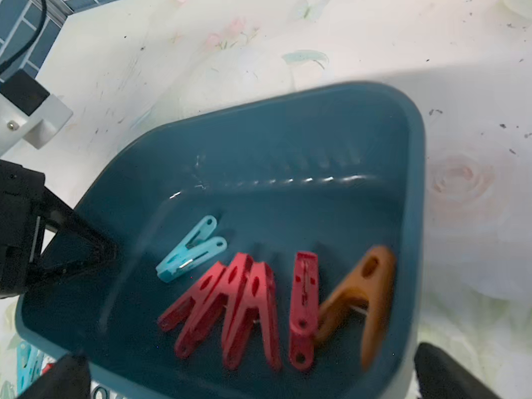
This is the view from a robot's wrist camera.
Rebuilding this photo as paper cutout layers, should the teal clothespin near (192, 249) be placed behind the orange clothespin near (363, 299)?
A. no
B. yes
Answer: B
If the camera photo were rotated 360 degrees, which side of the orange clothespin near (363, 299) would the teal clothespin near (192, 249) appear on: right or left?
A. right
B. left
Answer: B
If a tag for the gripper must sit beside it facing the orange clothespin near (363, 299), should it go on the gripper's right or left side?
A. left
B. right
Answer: B
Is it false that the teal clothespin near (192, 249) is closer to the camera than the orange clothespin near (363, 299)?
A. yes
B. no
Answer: A
